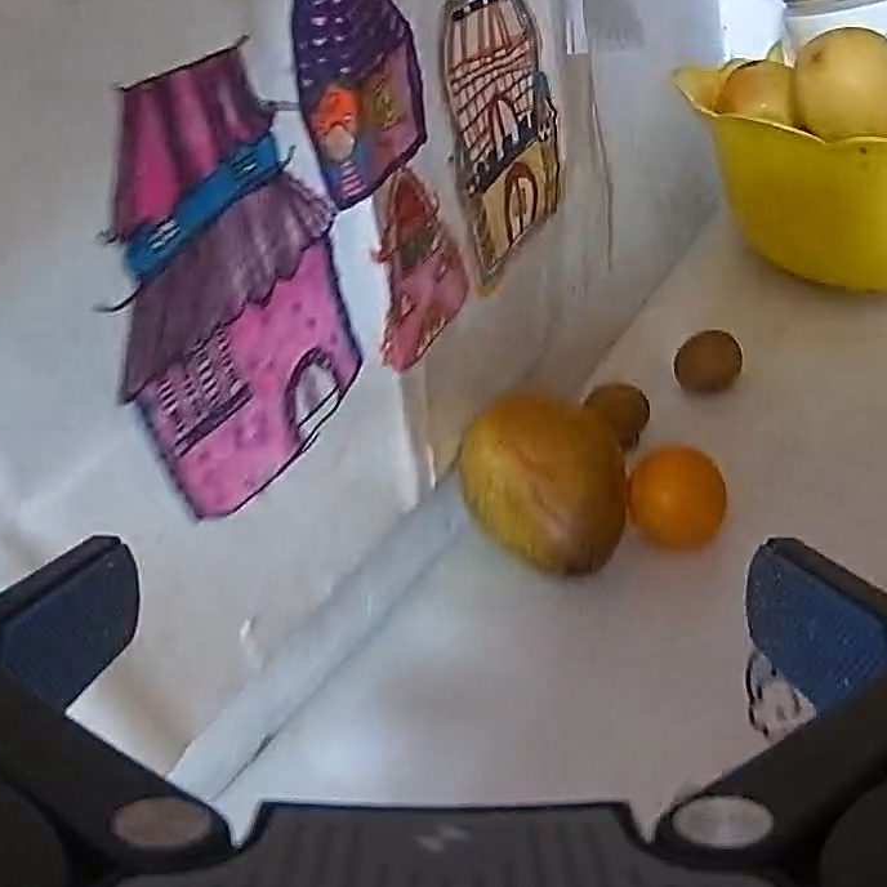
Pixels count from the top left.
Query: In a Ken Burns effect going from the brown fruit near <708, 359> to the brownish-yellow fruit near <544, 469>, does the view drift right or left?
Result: left
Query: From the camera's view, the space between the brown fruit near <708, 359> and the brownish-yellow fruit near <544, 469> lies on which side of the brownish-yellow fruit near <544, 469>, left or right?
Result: right
